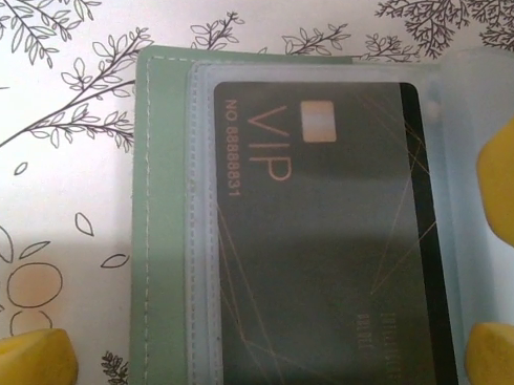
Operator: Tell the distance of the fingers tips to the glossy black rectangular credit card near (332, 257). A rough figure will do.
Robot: 24 millimeters.
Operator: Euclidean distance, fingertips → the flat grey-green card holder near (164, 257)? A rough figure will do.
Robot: 31 millimeters.
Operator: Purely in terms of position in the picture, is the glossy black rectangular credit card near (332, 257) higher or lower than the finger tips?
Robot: Higher.
